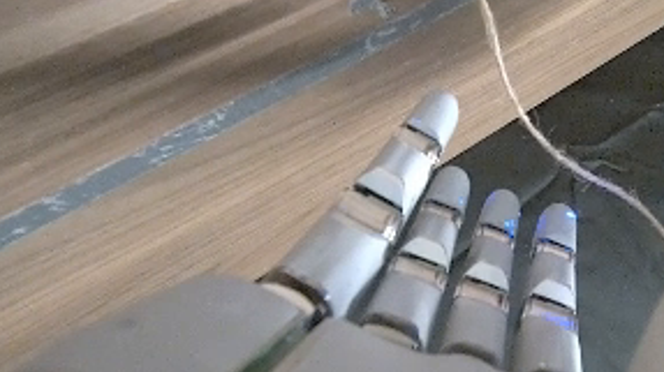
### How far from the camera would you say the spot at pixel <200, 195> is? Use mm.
309 millimeters

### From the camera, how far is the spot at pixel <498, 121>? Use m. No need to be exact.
0.50 meters

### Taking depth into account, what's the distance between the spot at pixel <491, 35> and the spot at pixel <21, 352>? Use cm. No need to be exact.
32 centimeters

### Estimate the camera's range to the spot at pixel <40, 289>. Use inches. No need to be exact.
12 inches

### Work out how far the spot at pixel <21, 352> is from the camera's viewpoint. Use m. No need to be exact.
0.36 meters

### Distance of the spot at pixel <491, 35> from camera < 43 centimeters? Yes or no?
yes

